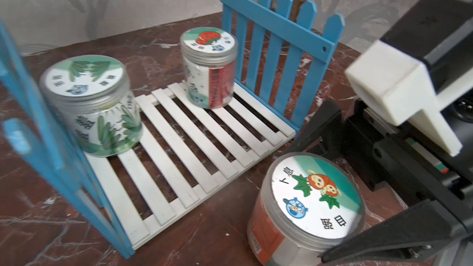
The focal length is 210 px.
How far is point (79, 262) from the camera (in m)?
0.218
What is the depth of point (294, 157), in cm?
19.1
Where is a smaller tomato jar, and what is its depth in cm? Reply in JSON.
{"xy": [209, 46], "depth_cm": 29.3}
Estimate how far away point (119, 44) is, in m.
0.479
